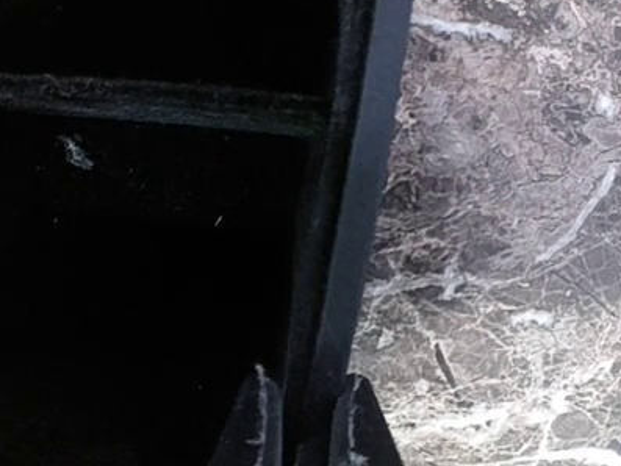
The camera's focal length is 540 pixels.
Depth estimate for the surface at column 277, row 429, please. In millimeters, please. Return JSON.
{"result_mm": 70}
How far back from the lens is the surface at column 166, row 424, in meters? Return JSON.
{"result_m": 0.118}
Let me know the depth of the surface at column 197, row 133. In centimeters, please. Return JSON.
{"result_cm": 14.3}
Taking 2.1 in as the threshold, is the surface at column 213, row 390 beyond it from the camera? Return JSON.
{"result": true}
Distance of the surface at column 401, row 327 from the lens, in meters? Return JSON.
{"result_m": 0.157}
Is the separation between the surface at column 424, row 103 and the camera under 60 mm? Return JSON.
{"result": false}
